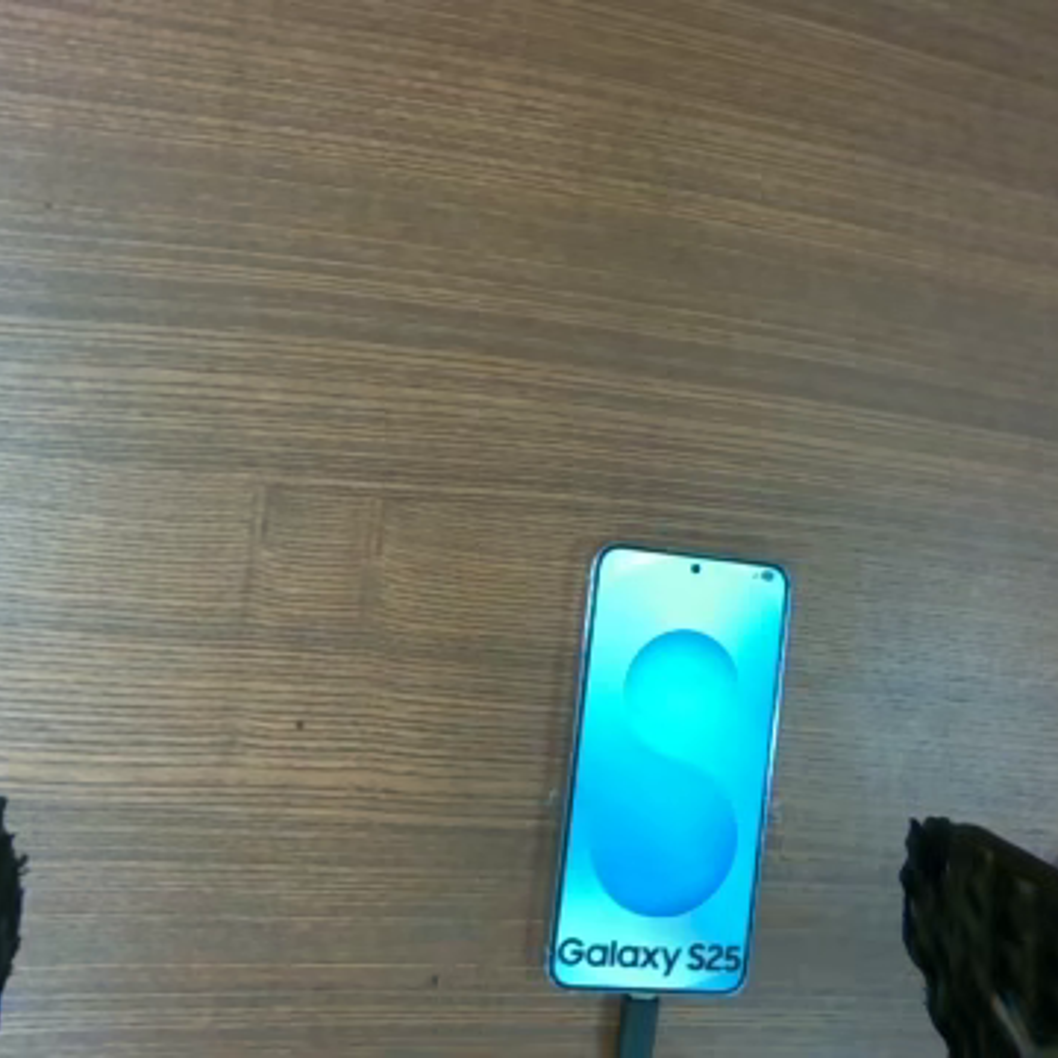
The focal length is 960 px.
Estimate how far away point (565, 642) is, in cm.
31.7
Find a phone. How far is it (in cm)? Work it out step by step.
Pixel: (692, 612)
Opposite edges: (645, 993), (694, 557)
Apparent span = √((694 − 645)² + (993 − 557)²) = 439 px
Actual span ≈ 14.4 cm
Distance from the camera = focal length × actual span ÷ apparent span = 960 × 14.4 ÷ 439 = 31.5 cm
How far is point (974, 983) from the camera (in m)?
0.087
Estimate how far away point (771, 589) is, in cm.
32.2
